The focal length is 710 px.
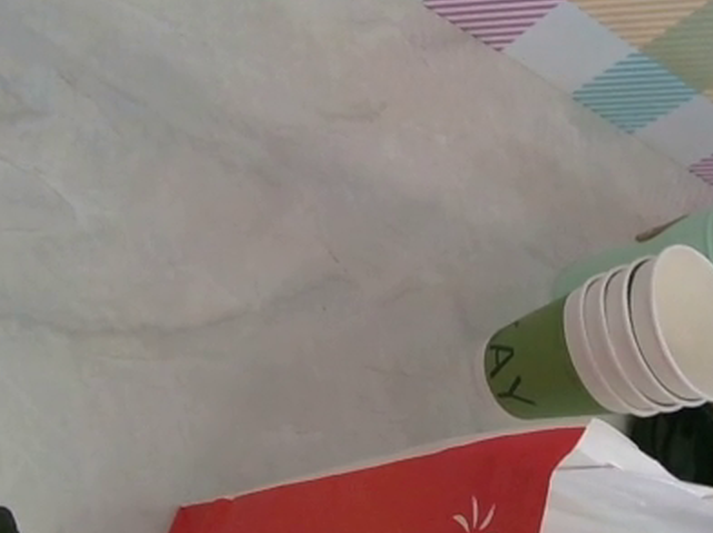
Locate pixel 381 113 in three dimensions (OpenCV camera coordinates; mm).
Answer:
(19, -113, 527)

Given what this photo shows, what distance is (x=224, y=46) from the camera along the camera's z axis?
467mm

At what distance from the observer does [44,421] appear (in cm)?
33.8

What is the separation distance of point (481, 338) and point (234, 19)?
27.8cm

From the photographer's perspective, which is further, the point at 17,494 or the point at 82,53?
the point at 82,53

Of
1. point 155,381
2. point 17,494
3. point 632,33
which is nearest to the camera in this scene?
point 17,494

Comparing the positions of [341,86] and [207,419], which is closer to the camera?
[207,419]

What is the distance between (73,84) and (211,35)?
0.102m

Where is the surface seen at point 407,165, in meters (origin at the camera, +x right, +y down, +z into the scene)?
(0.037, -0.074, 0.524)

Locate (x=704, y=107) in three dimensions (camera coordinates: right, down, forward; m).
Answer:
(0.327, -0.149, 0.662)

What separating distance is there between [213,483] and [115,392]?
7.0cm

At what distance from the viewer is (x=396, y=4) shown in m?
0.574

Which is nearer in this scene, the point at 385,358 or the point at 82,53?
the point at 82,53

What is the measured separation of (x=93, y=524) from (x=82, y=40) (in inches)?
10.50

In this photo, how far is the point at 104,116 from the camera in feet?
1.333

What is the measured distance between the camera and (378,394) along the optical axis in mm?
447

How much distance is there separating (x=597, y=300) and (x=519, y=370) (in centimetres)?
7.7

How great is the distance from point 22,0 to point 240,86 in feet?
0.435

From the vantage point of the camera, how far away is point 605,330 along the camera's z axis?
15.41 inches

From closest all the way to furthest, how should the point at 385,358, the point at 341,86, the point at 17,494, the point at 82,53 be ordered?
the point at 17,494 < the point at 82,53 < the point at 385,358 < the point at 341,86

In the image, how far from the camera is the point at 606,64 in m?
0.628

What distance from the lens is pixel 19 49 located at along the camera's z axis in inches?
15.41

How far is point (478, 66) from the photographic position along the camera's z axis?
0.608 m
